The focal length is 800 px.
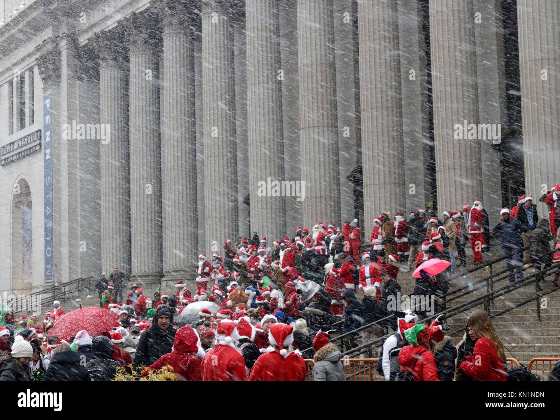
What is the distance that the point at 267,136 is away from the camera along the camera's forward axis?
106 ft

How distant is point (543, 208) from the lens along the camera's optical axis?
2038 cm

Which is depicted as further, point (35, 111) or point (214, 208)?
point (35, 111)

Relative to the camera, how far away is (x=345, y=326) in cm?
1659

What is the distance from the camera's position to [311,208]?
96.0ft

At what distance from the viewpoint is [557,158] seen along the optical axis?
2082 centimetres

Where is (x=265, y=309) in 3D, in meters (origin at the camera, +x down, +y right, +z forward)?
(2.40, -0.34, 19.11)

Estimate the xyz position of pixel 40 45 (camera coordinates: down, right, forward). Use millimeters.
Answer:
(-10359, -15075, 50115)

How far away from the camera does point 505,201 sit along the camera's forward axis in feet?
90.9

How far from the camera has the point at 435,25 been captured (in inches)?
964

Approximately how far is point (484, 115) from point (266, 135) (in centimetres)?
887

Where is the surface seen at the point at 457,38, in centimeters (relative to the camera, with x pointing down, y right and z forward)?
(-516, 532, 2388)

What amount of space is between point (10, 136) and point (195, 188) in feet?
71.2

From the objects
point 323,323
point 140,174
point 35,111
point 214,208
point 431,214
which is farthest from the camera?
point 35,111

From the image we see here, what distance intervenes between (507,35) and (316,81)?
276 inches

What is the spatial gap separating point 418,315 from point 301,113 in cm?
1540

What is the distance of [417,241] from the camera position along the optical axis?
68.2 ft

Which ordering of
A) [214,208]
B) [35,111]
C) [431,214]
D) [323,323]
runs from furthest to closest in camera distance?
[35,111] → [214,208] → [431,214] → [323,323]

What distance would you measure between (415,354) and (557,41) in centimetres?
1542

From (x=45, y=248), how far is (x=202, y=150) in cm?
1311

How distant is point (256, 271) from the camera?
2420cm

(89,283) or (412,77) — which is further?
(89,283)

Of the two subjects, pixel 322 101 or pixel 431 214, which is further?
pixel 322 101
